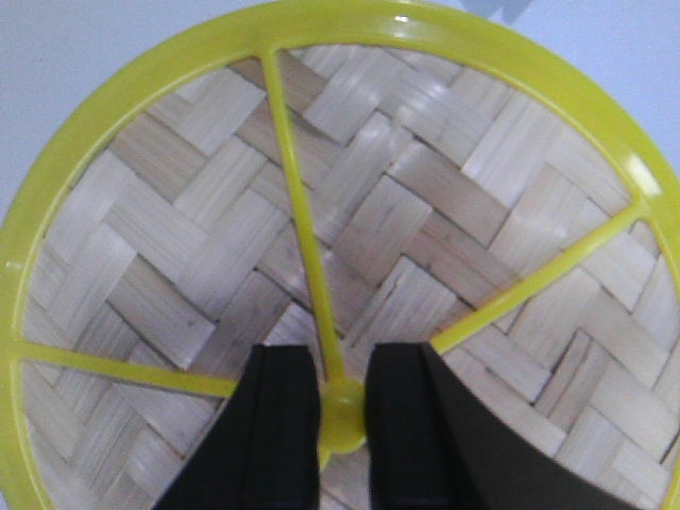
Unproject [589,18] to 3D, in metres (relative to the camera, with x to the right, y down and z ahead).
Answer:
(0.175, -0.155, 0.365)

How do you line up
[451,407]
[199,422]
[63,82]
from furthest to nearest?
1. [63,82]
2. [199,422]
3. [451,407]

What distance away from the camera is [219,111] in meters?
0.163

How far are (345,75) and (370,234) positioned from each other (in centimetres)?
5.1

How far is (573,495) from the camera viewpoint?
0.068 metres

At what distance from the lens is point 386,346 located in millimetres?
116

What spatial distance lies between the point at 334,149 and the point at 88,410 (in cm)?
10.3

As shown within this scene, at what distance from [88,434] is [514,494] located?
0.407ft

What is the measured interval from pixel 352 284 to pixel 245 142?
5.5 centimetres

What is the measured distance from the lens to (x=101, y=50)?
0.357m

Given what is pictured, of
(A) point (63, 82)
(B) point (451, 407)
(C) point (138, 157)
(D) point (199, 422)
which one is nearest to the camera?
(B) point (451, 407)

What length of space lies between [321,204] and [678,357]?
4.48 inches

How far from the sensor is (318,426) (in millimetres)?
96

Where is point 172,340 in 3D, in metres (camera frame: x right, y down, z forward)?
(-0.046, 0.028, 0.148)

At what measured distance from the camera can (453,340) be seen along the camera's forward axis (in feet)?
0.476

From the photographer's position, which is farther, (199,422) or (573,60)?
(573,60)

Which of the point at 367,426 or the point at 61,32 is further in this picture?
the point at 61,32

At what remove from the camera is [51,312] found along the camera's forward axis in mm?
158

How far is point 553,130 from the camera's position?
167 millimetres

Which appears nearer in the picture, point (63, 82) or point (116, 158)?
point (116, 158)

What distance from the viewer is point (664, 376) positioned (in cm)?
15.1

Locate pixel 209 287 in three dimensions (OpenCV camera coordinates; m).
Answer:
(-0.037, 0.013, 0.151)

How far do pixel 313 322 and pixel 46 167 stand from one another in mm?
94
